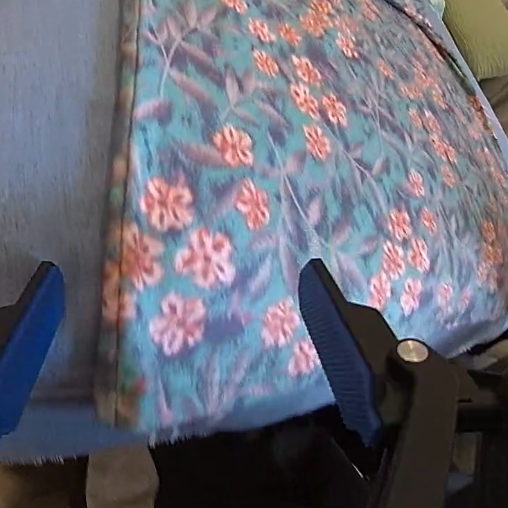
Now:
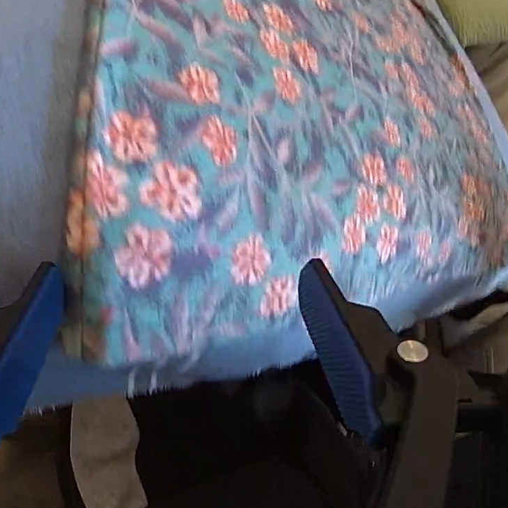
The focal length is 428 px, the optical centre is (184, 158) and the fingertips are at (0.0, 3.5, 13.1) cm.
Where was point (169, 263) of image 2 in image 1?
[202, 330]
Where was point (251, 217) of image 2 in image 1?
[282, 280]
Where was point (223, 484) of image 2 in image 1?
out of view
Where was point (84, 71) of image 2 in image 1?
[119, 135]
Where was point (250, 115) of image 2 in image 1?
[282, 176]
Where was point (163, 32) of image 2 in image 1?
[196, 90]
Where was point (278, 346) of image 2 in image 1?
[302, 400]
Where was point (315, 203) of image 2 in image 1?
[344, 262]
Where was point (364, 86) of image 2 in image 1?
[390, 138]
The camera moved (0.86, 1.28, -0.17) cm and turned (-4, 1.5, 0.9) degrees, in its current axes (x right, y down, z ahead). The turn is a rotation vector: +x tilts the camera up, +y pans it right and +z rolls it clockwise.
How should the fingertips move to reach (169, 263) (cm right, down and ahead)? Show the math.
In image 1: (202, 330)
Lens distortion: too large to triangulate
Depth ≈ 14.1 cm
Right of the camera = (x - centre x) × depth / focal length = (169 - 184) × 14.1 / 428 = -0.5 cm
Down from the camera = (y - centre y) × depth / focal length = (263 - 158) × 14.1 / 428 = 3.5 cm
From the fingertips = (right, down, depth) - fingertips = (-0.5, 3.5, 14.1) - (0.0, 3.5, 13.1) = (-0.5, 0.0, 1.0) cm
Between the fingers? maybe
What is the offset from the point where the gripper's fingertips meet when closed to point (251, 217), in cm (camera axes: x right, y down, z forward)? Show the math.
In image 1: (282, 280)
Lens distortion: too large to triangulate
Depth ≈ 16.1 cm
Right of the camera = (x - centre x) × depth / focal length = (251 - 184) × 16.1 / 428 = 2.5 cm
Down from the camera = (y - centre y) × depth / focal length = (217 - 158) × 16.1 / 428 = 2.2 cm
From the fingertips = (right, down, depth) - fingertips = (2.5, 2.2, 16.1) - (0.0, 3.5, 13.1) = (2.5, -1.3, 3.0) cm
Between the fingers? no
